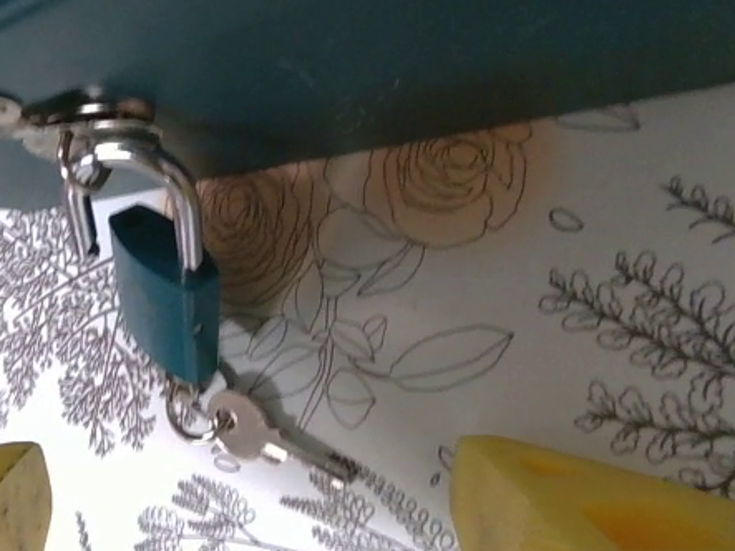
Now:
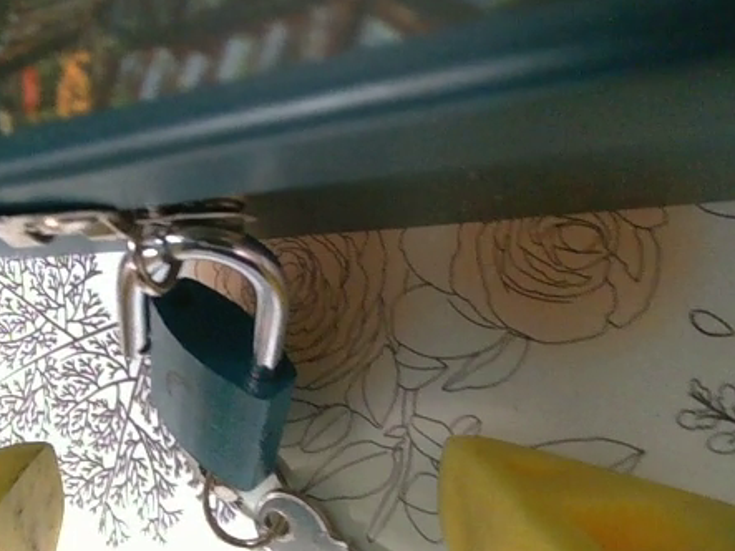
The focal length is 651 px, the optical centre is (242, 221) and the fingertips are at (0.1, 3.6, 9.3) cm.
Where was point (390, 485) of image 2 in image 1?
[316, 381]
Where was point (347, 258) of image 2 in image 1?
[283, 189]
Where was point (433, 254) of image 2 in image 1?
[350, 180]
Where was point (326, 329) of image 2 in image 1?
[266, 252]
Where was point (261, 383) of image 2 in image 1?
[188, 278]
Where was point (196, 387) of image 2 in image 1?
[142, 289]
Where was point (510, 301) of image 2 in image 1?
[409, 214]
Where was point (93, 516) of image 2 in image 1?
[86, 430]
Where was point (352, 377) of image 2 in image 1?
[287, 291]
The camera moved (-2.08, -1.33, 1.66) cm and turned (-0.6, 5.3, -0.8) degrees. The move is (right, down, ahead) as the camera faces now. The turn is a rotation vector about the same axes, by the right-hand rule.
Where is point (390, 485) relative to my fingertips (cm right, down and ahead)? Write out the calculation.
Same point in image 1: (316, 381)
Lens distortion: small
Without the rotation = (316, 381) rotated by (0.6, -5.3, 0.8) degrees = (253, 373)
Parallax in x = 253 - 390 = -137 px
Pixels from centre = 253 - 242 = 11 px
Depth = (focal length * move right - pixels from centre * move ahead) / parallax = (651 * (-2.08) - 11 * 1.66) / (-137) = (-1354.08 - 18.26) / (-137) = -1372.34 / (-137) = 10.0 cm
Right of the camera = (x - centre x) * depth / focal length = (390 - 242) * 10.0 / 651 = 2.3 cm
Down from the camera = (y - centre y) * depth / focal length = (485 - 221) * 10.0 / 651 = 4.1 cm
Offset = (right, down, depth) - fingertips = (2.3, 4.1, 10.0) - (0.1, 3.6, 9.3) = (2.2, 0.5, 0.7) cm
Between the fingers? maybe
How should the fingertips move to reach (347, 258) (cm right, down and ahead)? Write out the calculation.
Same point in image 1: (283, 189)
Lens distortion: small
Without the rotation = (283, 189) rotated by (0.6, -5.3, 0.8) degrees = (223, 182)
Parallax in x = 223 - 347 = -124 px
Pixels from centre = 223 - 242 = -19 px
Depth = (focal length * move right - pixels from centre * move ahead) / parallax = (651 * (-2.08) - (-19) * 1.66) / (-124) = (-1354.08 - (-31.54)) / (-124) = -1322.54 / (-124) = 10.7 cm
Right of the camera = (x - centre x) * depth / focal length = (347 - 242) * 10.7 / 651 = 1.7 cm
Down from the camera = (y - centre y) * depth / focal length = (258 - 221) * 10.7 / 651 = 0.6 cm
Offset = (right, down, depth) - fingertips = (1.7, 0.6, 10.7) - (0.1, 3.6, 9.3) = (1.6, -3.0, 1.4) cm
Between the fingers? no
